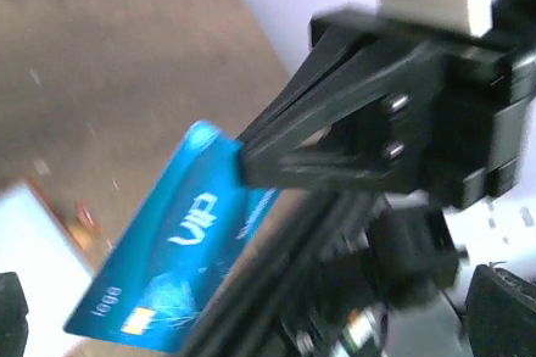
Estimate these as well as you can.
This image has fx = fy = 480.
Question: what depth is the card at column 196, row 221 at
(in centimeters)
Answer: 17.2 centimeters

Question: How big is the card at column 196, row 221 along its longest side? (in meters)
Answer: 0.081 meters

